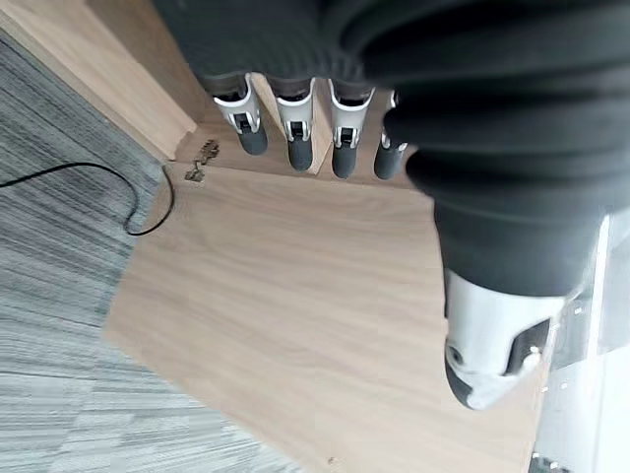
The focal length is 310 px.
Distance of the point at (469, 391) from the lens?
=> 0.104 metres
The point at (96, 453) and the point at (48, 440): which of them is farther from the lens?
=> the point at (96, 453)
Compared with the point at (428, 236), is the point at (224, 27) closer to the camera? True or false?
=> true
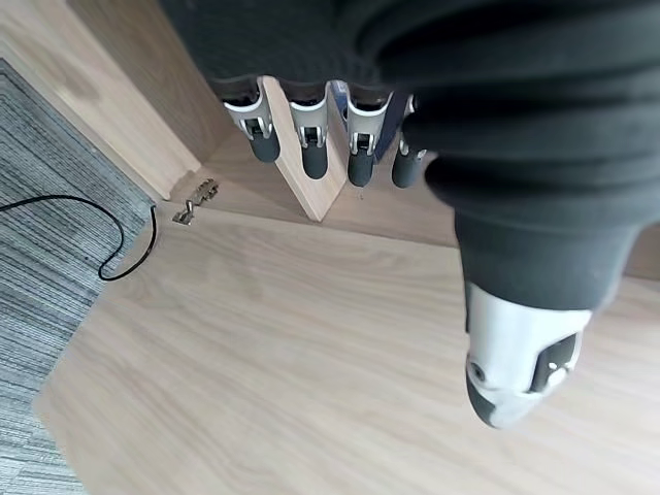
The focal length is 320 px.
Distance of the point at (475, 193) from the lens?
=> 0.064 metres
The point at (626, 78) and the point at (201, 453): which of them is farther from the lens?
=> the point at (201, 453)
Compared with the point at (35, 105), is the point at (330, 462) closer to the camera? True or false?
=> true
